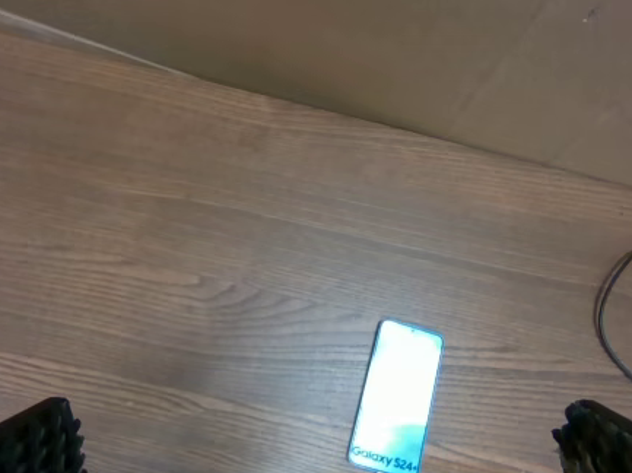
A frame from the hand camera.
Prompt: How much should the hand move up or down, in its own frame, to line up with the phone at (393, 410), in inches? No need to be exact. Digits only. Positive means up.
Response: -12

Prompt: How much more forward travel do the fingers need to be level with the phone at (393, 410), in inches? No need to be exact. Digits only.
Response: 12

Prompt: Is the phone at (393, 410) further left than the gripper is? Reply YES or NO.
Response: NO

